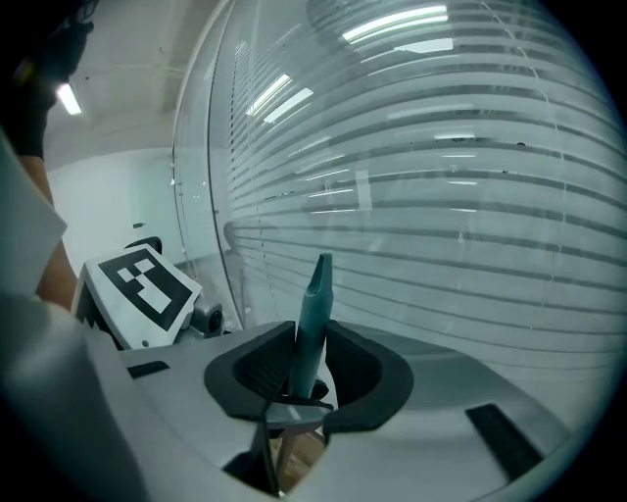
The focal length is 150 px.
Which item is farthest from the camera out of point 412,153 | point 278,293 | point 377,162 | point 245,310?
point 245,310

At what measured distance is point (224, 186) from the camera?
340 mm

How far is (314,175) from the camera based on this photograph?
159 millimetres

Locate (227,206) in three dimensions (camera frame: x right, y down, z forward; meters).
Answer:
(-0.227, -0.113, 0.354)

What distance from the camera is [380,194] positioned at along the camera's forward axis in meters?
0.119

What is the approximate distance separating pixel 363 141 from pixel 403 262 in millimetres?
114

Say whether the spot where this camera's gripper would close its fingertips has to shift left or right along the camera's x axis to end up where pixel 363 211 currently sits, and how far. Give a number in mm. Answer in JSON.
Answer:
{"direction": "right", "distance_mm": 54}

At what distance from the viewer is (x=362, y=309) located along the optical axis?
15.5cm

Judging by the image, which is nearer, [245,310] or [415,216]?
[415,216]

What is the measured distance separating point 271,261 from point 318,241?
0.397 ft

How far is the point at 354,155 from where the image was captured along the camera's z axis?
12.4 cm

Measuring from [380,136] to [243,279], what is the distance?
42.0cm

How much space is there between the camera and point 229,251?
0.380 m

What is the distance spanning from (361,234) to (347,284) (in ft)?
0.196

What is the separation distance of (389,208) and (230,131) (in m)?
0.385

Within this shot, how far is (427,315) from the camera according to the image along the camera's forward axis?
108mm

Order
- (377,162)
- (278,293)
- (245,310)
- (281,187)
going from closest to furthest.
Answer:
(377,162)
(281,187)
(278,293)
(245,310)

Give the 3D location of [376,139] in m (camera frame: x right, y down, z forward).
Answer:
(0.055, -0.095, 0.106)

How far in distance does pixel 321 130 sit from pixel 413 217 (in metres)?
0.129

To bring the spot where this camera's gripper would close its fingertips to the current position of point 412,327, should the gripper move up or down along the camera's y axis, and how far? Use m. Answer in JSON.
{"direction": "down", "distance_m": 0.024}

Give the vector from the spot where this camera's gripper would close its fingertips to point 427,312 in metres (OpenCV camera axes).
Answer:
(0.109, 0.004, 0.001)

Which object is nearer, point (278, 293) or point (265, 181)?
point (265, 181)

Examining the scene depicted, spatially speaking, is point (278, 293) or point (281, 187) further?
point (278, 293)

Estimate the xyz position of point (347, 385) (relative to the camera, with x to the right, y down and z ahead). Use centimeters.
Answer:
(2.2, 8.7, 7.3)

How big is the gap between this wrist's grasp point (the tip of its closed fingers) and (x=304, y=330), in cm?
1.1

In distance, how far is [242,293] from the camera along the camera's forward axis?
0.403 metres

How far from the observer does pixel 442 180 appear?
0.084m
